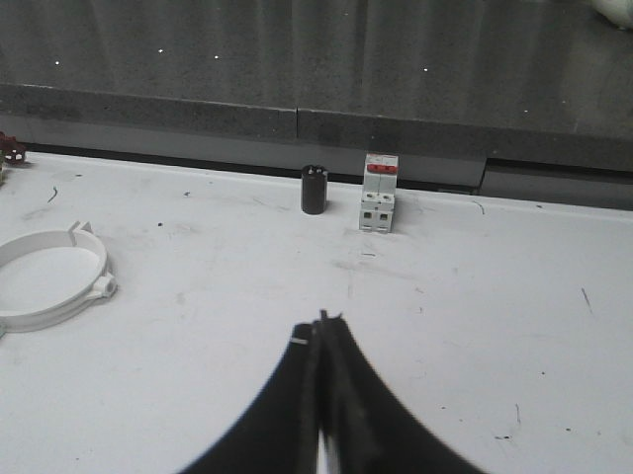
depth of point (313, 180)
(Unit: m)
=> The depth is 0.535 m.
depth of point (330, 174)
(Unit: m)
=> The depth is 0.626 m.
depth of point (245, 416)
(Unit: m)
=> The depth is 0.076 m.
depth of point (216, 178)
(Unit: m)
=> The depth is 0.621 m.
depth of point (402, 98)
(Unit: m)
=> The depth is 0.592 m.
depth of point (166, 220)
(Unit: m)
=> The depth is 0.549 m.
